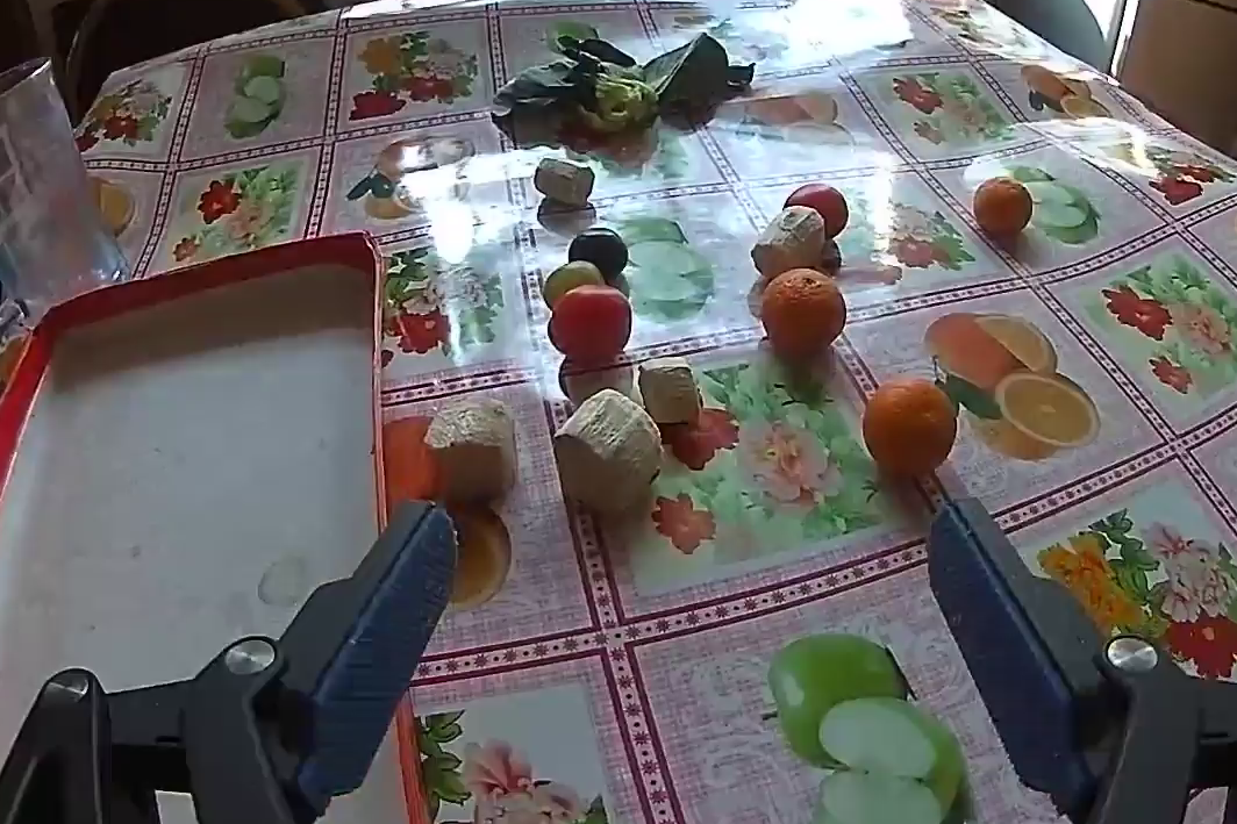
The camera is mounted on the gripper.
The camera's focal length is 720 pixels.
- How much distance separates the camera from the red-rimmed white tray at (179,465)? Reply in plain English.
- 23.9 centimetres.
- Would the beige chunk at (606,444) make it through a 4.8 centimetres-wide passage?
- yes
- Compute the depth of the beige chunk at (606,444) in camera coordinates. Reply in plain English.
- 22.7 centimetres.
